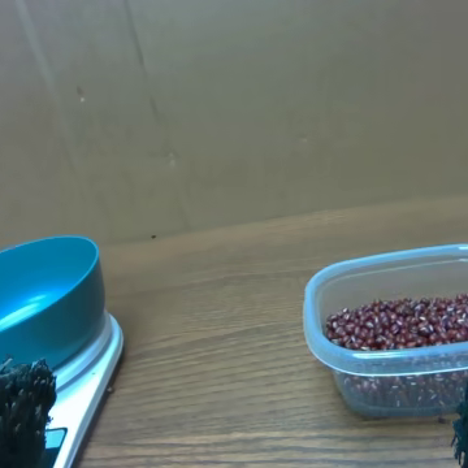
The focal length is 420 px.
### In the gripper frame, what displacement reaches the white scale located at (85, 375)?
left by 5.9 in, down by 7.4 in, forward by 7.9 in

